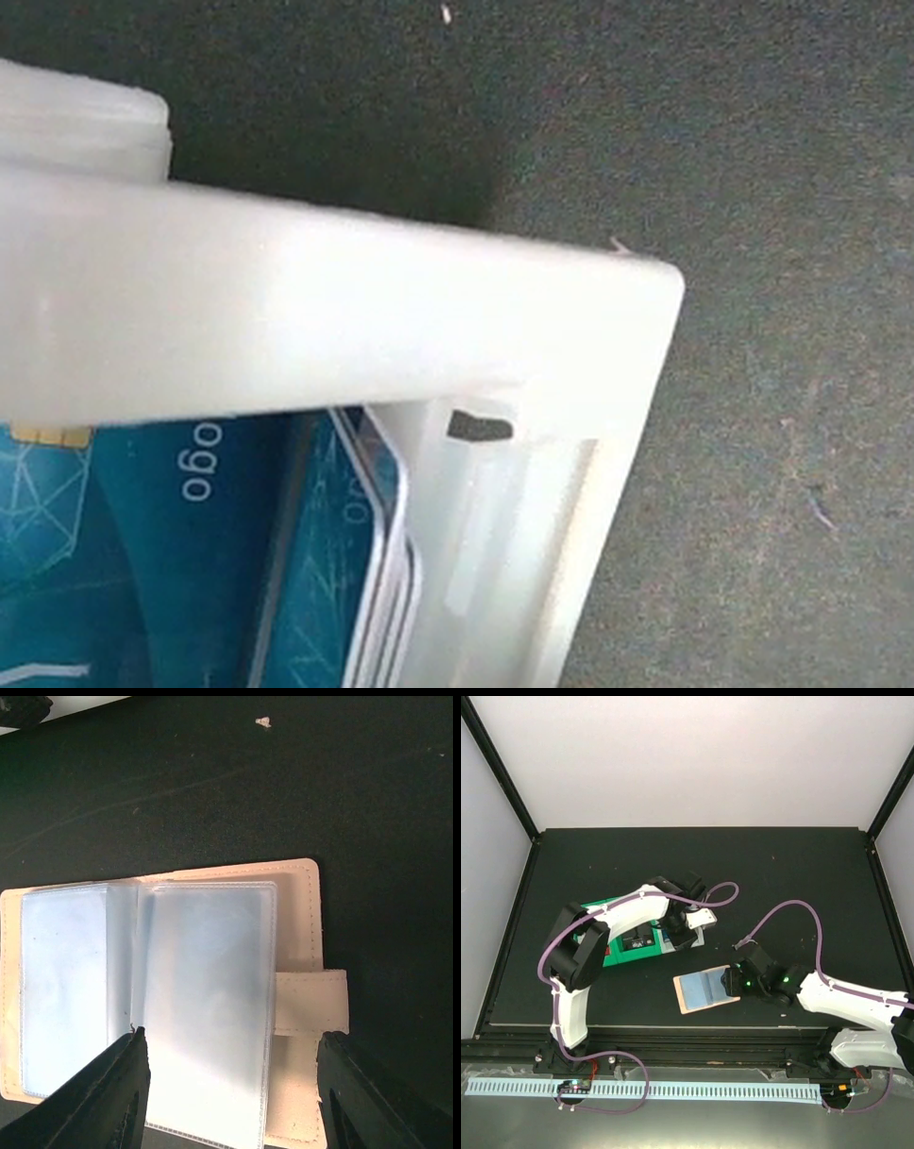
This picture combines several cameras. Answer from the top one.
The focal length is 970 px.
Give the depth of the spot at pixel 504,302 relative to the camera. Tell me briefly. Approximately 7.0 cm.
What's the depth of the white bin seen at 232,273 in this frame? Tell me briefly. 5.7 cm.
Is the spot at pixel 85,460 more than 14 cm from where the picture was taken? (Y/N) N
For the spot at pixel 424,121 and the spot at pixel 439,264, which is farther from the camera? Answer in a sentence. That would be the spot at pixel 424,121.
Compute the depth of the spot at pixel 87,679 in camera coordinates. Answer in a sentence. It's roughly 10.7 cm from the lens.
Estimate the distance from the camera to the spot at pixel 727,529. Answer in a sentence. It's roughly 12.6 cm from the lens.
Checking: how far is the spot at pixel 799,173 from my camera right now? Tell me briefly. Approximately 11.6 cm.
